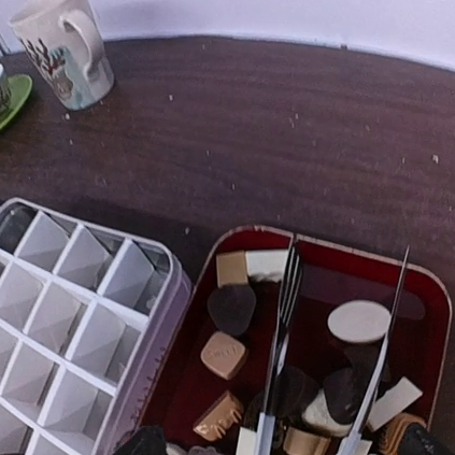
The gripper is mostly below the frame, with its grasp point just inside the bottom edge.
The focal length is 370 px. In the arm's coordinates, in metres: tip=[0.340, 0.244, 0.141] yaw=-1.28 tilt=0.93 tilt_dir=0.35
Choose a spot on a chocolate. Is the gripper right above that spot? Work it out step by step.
Chocolate: pixel (231, 304)
Where the gripper would land: (296, 442)
Gap right in the picture ≈ -0.040 m
Gap up in the picture ≈ 0.087 m
Picture right, in the arm's axes = (cos(yaw), sin(yaw)) = (cos(-1.28), sin(-1.28)) = (0.287, -0.958)
Picture up, in the arm's axes = (-sin(yaw), cos(yaw)) = (0.958, 0.287)
Move = gap right × picture right + gap up × picture up = -0.040 × (0.287, -0.958) + 0.087 × (0.958, 0.287) = (0.072, 0.063) m
New position = tip + move = (0.340, 0.244) + (0.072, 0.063) = (0.412, 0.307) m
Length of the move = √(0.072² + 0.063²) = 0.096 m
Lined up (within 0.02 m)? 0.096 ≥ 0.02, so no
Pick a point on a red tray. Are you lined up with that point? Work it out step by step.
Red tray: pixel (341, 274)
Where the gripper would land: (296, 442)
Gap right in the picture ≈ 0.034 m
Gap up in the picture ≈ 0.113 m
Picture right, in the arm's axes = (cos(yaw), sin(yaw)) = (cos(-1.28), sin(-1.28)) = (0.287, -0.958)
Picture up, in the arm's axes = (-sin(yaw), cos(yaw)) = (0.958, 0.287)
Move = gap right × picture right + gap up × picture up = 0.034 × (0.287, -0.958) + 0.113 × (0.958, 0.287) = (0.118, 0.000) m
New position = tip + move = (0.340, 0.244) + (0.118, 0.000) = (0.458, 0.244) m
Length of the move = √(0.118² + 0.000²) = 0.118 m
Lined up (within 0.02 m)? 0.118 ≥ 0.02, so no
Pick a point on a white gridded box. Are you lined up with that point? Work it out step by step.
White gridded box: pixel (52, 335)
Where the gripper would land: (296, 442)
Gap right in the picture ≈ -0.165 m
Gap up in the picture ≈ 0.060 m
Picture right, in the arm's axes = (cos(yaw), sin(yaw)) = (cos(-1.28), sin(-1.28)) = (0.287, -0.958)
Picture up, in the arm's axes = (-sin(yaw), cos(yaw)) = (0.958, 0.287)
Move = gap right × picture right + gap up × picture up = -0.165 × (0.287, -0.958) + 0.060 × (0.958, 0.287) = (0.010, 0.175) m
New position = tip + move = (0.340, 0.244) + (0.010, 0.175) = (0.350, 0.419) m
Length of the move = √(0.010² + 0.175²) = 0.175 m
Lined up (within 0.02 m)? 0.175 ≥ 0.02, so no
